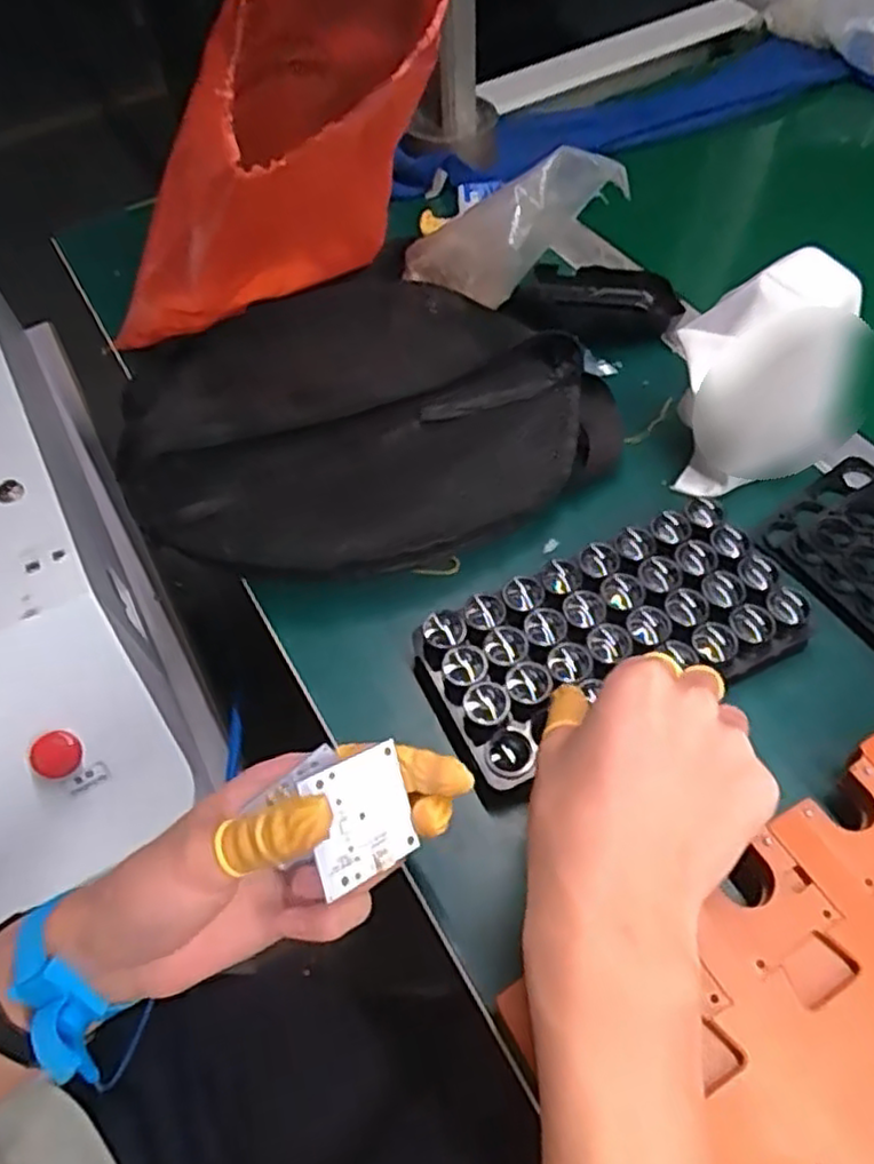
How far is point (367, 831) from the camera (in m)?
0.28
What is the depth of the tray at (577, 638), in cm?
41.0
